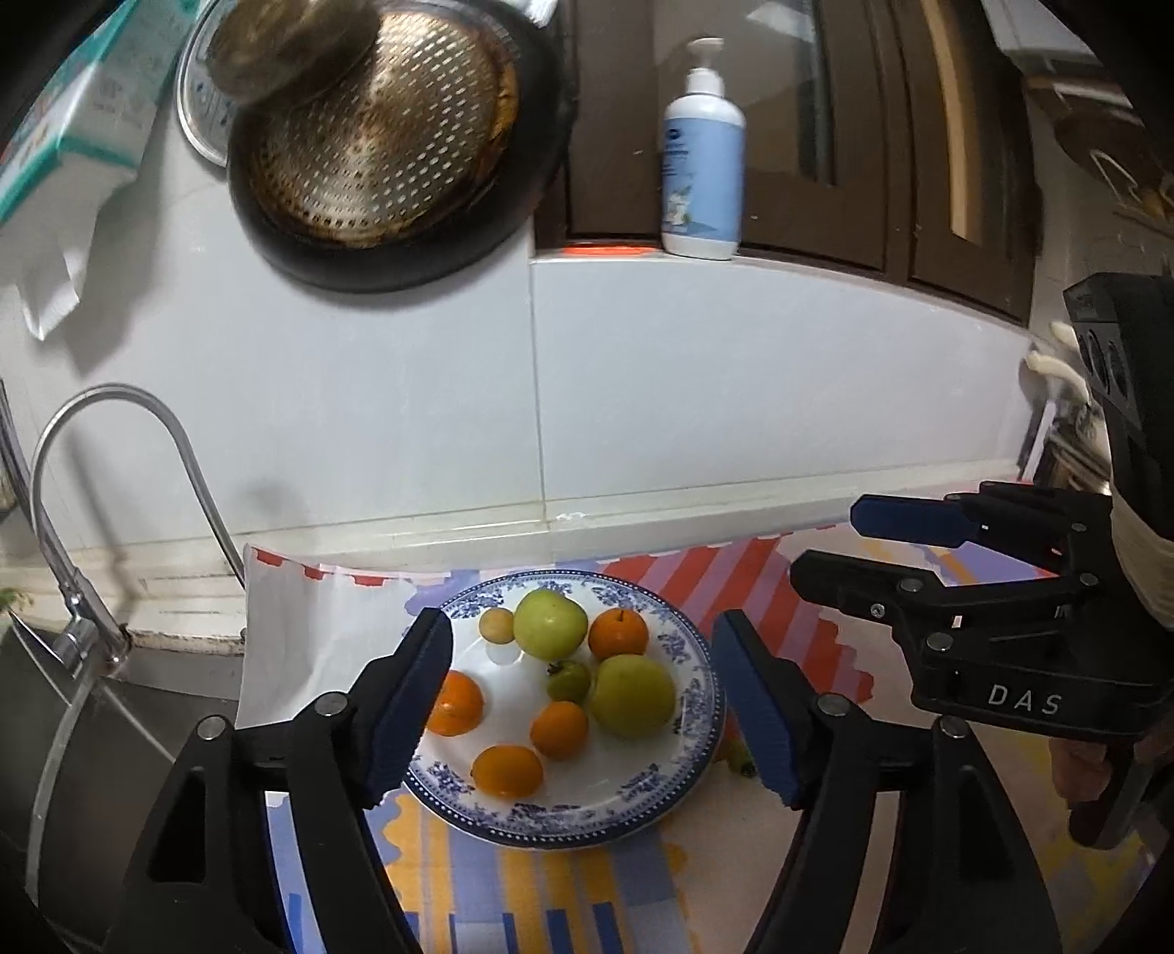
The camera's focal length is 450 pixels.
Measured side to side, is the large green apple located at (548,621) larger than 3 inches?
Options: Yes | No

No

Which is further into the scene, the blue-patterned white plate or the large green apple located at (548,621)?
Options: the large green apple | the blue-patterned white plate

the large green apple

How far does the large green apple located at (548,621) sit from the blue-patterned white plate located at (593,800)?
Options: 4.5 inches | 2.8 inches | 7.2 inches | 1.8 inches

4.5 inches

